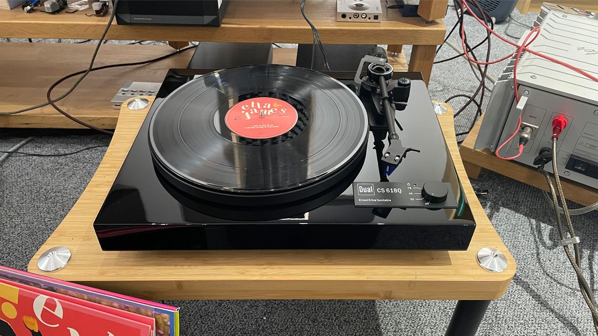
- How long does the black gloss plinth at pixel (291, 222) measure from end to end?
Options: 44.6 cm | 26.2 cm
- 44.6 cm
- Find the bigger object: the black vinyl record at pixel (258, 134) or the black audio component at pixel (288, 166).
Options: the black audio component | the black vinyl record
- the black audio component
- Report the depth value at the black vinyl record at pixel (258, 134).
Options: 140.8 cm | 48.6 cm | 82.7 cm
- 82.7 cm
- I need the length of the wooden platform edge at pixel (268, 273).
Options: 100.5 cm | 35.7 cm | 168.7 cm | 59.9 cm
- 59.9 cm
